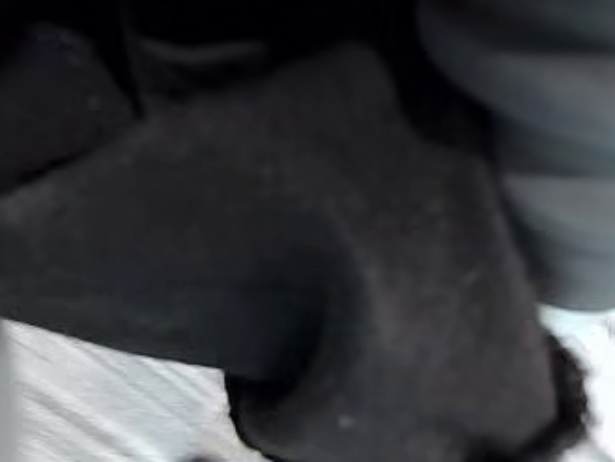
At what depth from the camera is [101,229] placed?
7.8cm

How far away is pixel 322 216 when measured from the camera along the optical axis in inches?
2.88

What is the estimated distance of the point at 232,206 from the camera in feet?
0.25

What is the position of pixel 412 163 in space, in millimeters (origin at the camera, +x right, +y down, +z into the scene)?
(14, -9, 75)

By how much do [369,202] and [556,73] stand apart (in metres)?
0.03

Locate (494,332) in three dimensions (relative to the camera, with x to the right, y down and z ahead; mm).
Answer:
(26, 14, 77)

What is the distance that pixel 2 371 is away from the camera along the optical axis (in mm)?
92

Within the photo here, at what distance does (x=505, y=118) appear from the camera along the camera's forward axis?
71 mm

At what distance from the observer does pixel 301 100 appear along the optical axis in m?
0.07

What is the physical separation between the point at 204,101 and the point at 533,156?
0.142 ft

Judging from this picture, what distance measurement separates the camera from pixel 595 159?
0.07 metres

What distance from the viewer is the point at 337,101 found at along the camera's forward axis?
0.07 meters

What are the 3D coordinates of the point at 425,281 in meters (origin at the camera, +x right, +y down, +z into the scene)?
(0.016, 0.007, 0.075)

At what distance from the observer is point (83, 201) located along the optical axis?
0.255 ft
